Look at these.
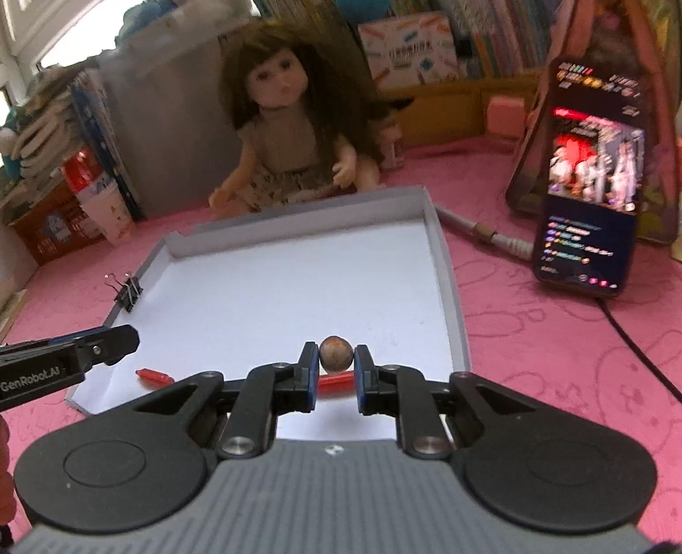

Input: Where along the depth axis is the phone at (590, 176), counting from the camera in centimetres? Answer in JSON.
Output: {"estimate_cm": 16.7}
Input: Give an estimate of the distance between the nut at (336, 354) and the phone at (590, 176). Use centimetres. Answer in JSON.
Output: {"estimate_cm": 20.0}
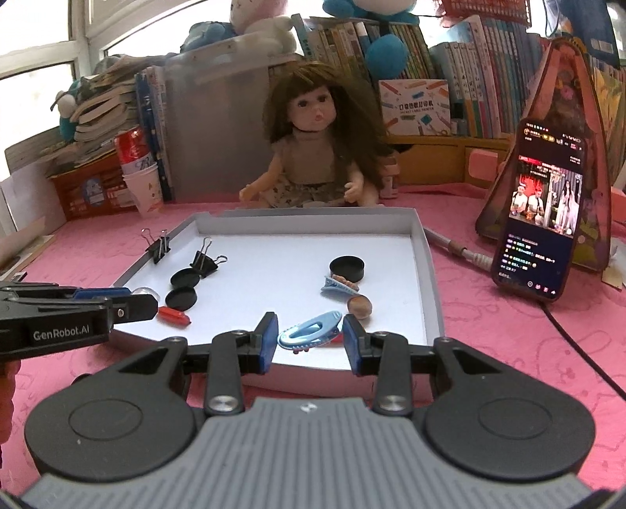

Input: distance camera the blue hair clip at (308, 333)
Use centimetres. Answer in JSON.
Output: {"estimate_cm": 14.5}
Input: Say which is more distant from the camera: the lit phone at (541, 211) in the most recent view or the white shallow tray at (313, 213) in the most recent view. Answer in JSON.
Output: {"estimate": "white shallow tray"}
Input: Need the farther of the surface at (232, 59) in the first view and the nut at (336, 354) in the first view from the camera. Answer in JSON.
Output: {"estimate": "surface at (232, 59) in the first view"}
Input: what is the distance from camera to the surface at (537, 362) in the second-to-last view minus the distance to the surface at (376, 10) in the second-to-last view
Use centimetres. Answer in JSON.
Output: {"estimate_cm": -13.7}
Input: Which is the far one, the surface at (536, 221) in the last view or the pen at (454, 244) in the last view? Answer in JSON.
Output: {"estimate": "pen at (454, 244) in the last view"}
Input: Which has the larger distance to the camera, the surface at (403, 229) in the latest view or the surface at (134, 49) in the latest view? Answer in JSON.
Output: {"estimate": "surface at (134, 49) in the latest view"}
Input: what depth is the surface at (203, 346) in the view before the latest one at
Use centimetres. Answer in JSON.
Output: {"estimate_cm": 24.8}
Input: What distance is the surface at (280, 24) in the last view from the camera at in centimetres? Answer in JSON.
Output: {"estimate_cm": 42.7}
